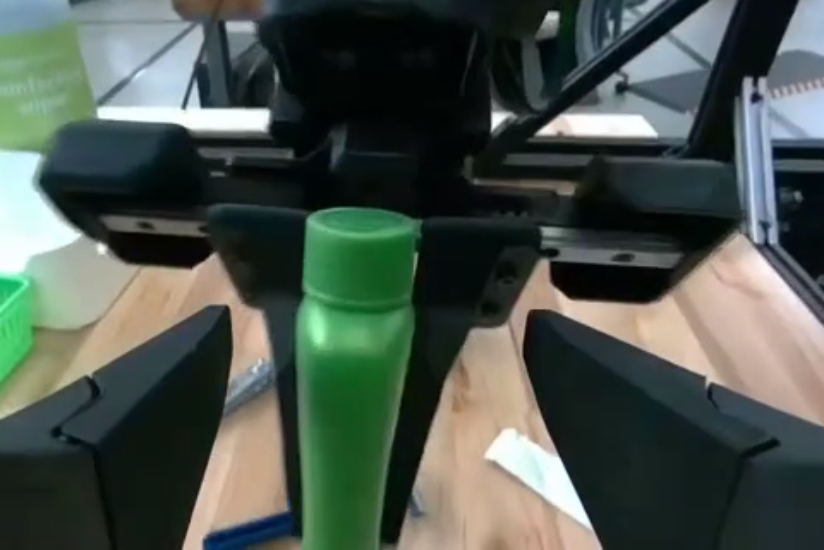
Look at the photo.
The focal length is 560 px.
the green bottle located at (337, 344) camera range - 9 centimeters
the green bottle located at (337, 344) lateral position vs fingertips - 1 centimeter left
